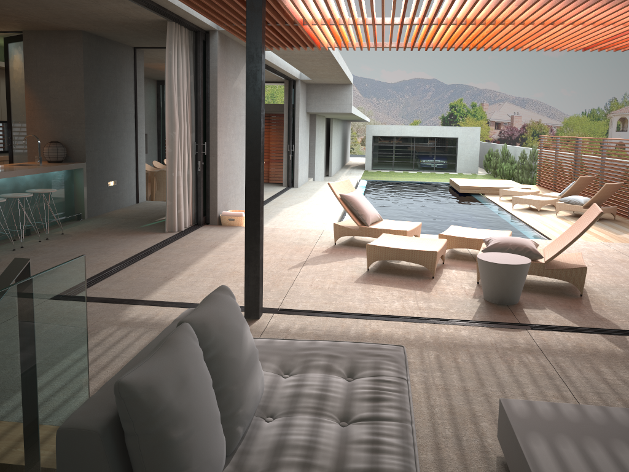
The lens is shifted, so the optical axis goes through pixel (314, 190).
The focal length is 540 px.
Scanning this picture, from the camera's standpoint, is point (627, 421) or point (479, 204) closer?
point (627, 421)

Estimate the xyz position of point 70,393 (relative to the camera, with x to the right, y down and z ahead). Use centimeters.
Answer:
(-99, 82, 220)

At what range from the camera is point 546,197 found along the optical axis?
43.2ft

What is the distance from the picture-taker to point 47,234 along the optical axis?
7.43m

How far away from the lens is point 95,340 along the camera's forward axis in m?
3.84

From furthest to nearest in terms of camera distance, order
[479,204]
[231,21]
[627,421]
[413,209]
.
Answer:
[479,204] > [413,209] > [231,21] > [627,421]

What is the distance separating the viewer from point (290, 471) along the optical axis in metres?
1.80

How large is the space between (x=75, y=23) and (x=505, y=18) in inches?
232

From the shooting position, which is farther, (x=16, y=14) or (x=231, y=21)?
(x=16, y=14)

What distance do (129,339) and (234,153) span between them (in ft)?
18.7

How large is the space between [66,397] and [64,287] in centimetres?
45

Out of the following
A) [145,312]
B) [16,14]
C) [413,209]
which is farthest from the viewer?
[413,209]

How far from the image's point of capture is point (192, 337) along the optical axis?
1.76 metres

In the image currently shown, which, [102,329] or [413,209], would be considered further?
[413,209]

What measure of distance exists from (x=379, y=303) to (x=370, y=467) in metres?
3.08

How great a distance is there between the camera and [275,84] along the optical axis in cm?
1837

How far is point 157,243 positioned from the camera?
23.0 feet

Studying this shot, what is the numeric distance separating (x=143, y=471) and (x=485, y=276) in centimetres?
404

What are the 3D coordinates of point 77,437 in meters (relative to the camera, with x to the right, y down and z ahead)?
(-0.61, 0.64, 1.40)

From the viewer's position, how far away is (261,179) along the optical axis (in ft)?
14.0

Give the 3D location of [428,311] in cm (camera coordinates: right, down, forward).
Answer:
(98, 104, 465)

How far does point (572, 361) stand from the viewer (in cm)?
366

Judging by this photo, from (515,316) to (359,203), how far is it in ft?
9.83
